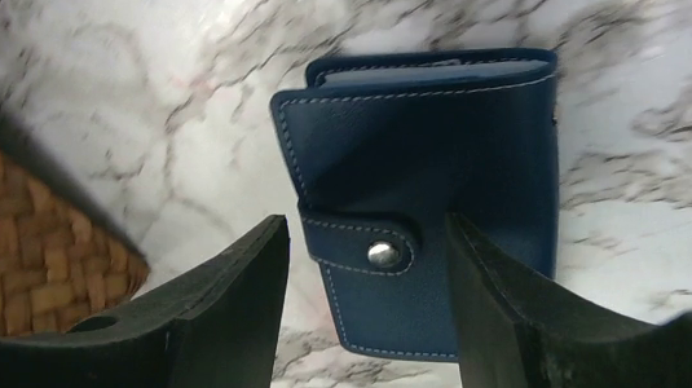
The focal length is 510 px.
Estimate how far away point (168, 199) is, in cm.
19.7
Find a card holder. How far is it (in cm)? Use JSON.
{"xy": [397, 141], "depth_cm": 13.5}
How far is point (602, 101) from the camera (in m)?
0.141
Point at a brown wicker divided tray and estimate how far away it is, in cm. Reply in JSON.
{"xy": [47, 268], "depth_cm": 17.8}
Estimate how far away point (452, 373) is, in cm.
21.1
